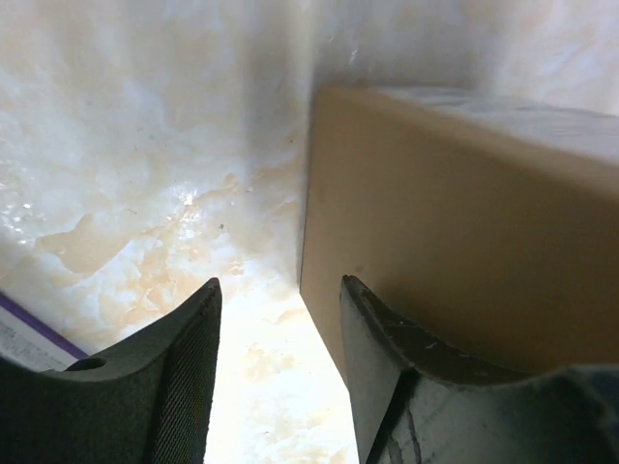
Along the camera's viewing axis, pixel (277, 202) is 22 centimetres out.
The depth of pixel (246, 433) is 29 centimetres.
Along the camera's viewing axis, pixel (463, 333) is 11 centimetres out.
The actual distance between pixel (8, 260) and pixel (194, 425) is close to 16 centimetres.
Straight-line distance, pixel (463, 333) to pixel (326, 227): 10 centimetres.
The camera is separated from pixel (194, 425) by 10 centimetres.
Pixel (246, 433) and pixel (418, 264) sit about 22 centimetres from each other.
